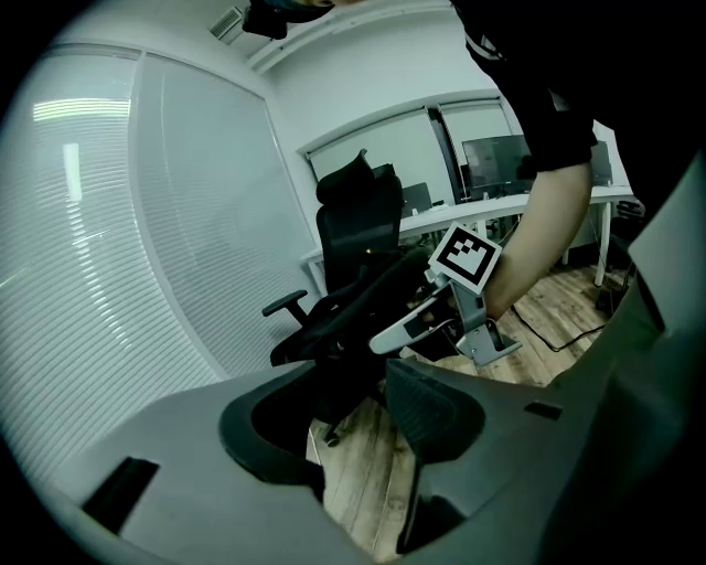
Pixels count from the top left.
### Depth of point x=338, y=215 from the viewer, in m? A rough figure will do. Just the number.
0.8

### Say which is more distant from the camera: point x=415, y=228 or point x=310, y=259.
point x=310, y=259

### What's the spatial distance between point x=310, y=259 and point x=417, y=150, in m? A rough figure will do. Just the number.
1.6

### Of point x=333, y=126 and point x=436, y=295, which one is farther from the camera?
point x=333, y=126

